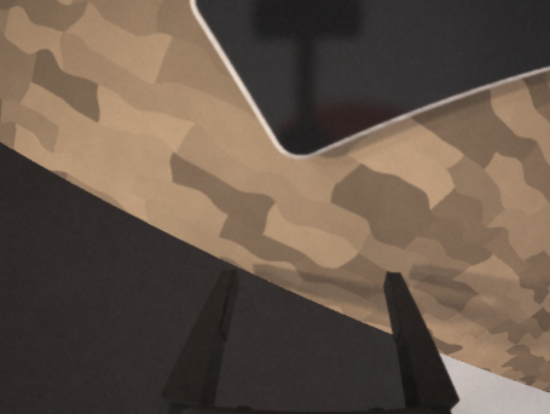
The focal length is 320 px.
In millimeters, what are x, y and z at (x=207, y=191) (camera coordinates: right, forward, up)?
(-27, 124, 6)

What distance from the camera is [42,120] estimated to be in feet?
0.36

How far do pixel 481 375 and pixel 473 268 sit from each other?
193.9 centimetres

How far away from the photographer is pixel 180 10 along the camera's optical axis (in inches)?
3.49

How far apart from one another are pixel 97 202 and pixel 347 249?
442 millimetres

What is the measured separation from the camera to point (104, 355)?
0.29m

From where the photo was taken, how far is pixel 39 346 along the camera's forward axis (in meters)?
0.25

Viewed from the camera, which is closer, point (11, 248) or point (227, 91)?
point (227, 91)

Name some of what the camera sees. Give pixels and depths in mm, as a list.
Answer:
- phone [398, 19]: 78 mm

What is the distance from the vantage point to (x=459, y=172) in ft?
0.36

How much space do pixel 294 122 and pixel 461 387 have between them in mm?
2107

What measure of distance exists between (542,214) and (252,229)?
13.6cm

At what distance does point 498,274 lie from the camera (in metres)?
0.14

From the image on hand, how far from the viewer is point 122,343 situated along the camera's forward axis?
12.38 inches

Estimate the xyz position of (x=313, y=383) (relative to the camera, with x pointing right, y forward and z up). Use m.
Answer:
(0.051, 0.403, -0.249)

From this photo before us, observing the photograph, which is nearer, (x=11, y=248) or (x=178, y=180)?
(x=178, y=180)

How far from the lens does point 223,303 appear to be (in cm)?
11.8
